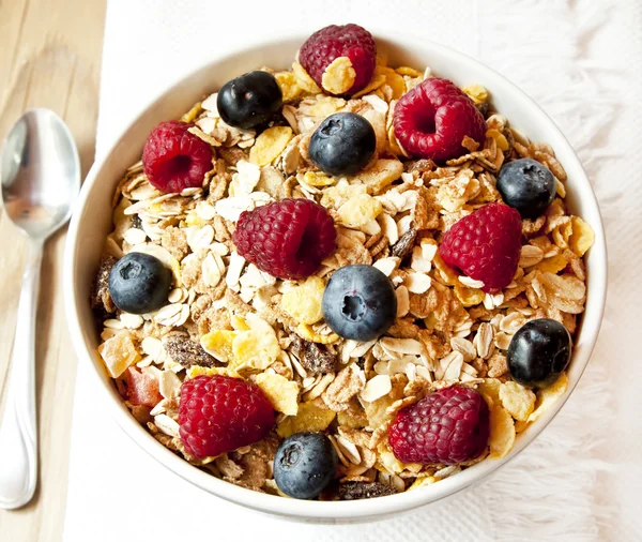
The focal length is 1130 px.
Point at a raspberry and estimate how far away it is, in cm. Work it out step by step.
Pixel: (286, 237)
Opposite edges: (232, 238), (336, 236)
Apparent size = sqrt((336 - 232)**2 + (238 - 236)**2) = 104 px
Physical size ~ 2.4 cm
Depth = focal length * physical size / apparent size = 1130 * 2.4 / 104 = 26.1 cm
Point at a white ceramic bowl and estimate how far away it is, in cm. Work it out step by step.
Pixel: (283, 57)
Opposite edges: (69, 292), (599, 215)
Apparent size = sqrt((599 - 69)**2 + (292 - 215)**2) = 536 px
Physical size ~ 13.8 cm
Depth = focal length * physical size / apparent size = 1130 * 13.8 / 536 = 29.1 cm
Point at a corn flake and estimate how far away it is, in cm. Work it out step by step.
Pixel: (306, 420)
Opposite edges: (276, 430), (335, 412)
Apparent size = sqrt((335 - 276)**2 + (430 - 412)**2) = 62 px
Physical size ~ 1.5 cm
Depth = focal length * physical size / apparent size = 1130 * 1.5 / 62 = 27.3 cm
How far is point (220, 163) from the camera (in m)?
0.29
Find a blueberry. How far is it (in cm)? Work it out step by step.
Pixel: (360, 302)
Opposite edges: (342, 267), (376, 337)
Apparent size = sqrt((376 - 342)**2 + (337 - 267)**2) = 78 px
Physical size ~ 1.8 cm
Depth = focal length * physical size / apparent size = 1130 * 1.8 / 78 = 26.1 cm
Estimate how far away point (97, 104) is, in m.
0.36
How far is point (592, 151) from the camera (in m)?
0.35
